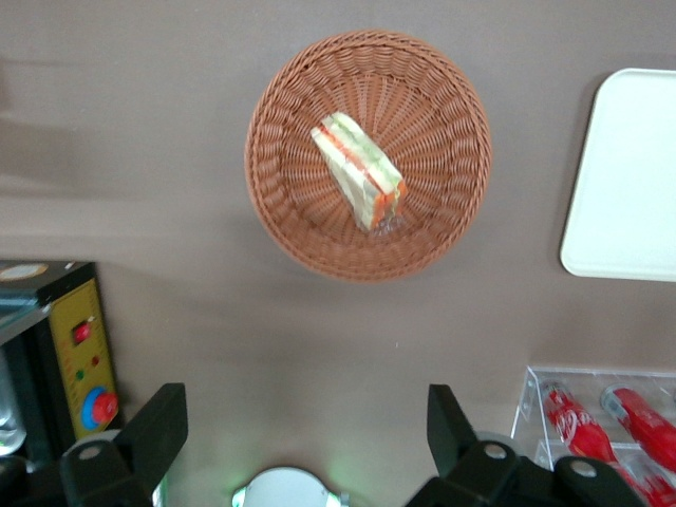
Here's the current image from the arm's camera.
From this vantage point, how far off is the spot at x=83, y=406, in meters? Around 0.559 m.
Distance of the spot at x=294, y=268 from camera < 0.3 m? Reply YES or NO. NO
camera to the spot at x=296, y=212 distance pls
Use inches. 21.6 in, roughly.
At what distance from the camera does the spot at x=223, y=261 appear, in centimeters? It's about 58.6 cm away.
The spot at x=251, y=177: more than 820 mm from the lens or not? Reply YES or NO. NO
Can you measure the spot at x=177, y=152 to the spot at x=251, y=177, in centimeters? 12.5 cm or so.
